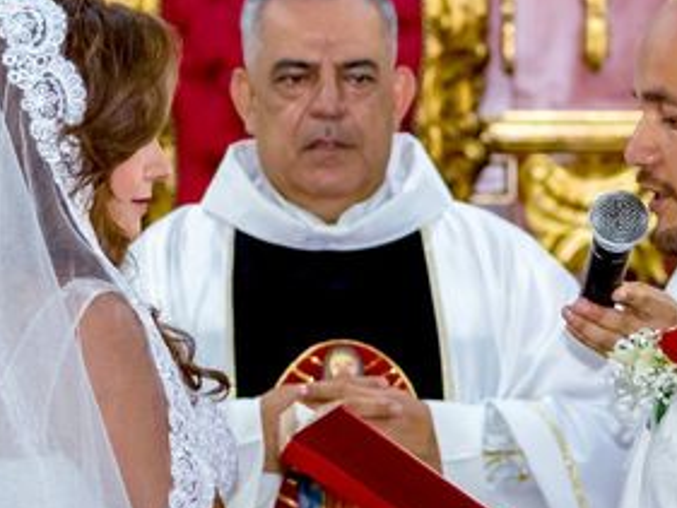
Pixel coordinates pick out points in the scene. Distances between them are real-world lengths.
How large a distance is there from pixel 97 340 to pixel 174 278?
183 centimetres

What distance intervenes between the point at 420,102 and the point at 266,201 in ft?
7.72

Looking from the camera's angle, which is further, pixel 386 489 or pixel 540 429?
pixel 540 429

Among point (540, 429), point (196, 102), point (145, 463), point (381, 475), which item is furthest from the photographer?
point (196, 102)

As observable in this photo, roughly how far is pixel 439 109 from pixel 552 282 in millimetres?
2349

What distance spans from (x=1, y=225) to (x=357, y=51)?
67.0 inches

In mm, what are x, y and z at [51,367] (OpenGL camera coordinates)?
(-330, -131, -2924)

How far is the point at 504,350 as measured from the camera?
4.75 meters

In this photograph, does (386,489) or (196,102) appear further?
(196,102)

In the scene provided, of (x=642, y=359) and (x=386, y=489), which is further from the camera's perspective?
(x=386, y=489)

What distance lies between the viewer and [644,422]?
3.15m

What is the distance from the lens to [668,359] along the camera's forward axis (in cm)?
296

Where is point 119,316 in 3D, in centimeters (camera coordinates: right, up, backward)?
(-26, -7, -297)

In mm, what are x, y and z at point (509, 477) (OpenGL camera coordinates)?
(298, -390, -4406)

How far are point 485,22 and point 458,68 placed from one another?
15 cm

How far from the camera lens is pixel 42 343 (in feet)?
9.63

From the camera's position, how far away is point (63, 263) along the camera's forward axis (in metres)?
3.00

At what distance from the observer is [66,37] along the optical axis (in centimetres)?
305

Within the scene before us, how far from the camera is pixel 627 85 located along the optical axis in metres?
7.11

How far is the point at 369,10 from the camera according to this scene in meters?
4.62

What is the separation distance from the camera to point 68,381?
2.93m

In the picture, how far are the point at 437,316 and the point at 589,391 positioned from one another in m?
0.37

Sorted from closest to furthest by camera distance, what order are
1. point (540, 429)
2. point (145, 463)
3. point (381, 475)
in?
point (145, 463) → point (381, 475) → point (540, 429)
